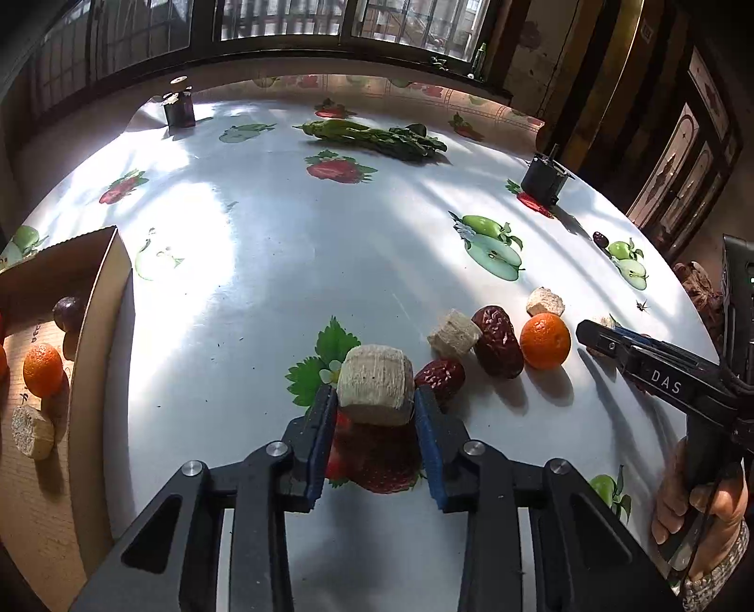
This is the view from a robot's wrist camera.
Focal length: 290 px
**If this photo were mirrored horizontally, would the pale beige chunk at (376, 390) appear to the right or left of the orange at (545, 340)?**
right

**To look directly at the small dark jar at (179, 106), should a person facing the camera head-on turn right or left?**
right

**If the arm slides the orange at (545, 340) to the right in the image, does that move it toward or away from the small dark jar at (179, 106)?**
away from

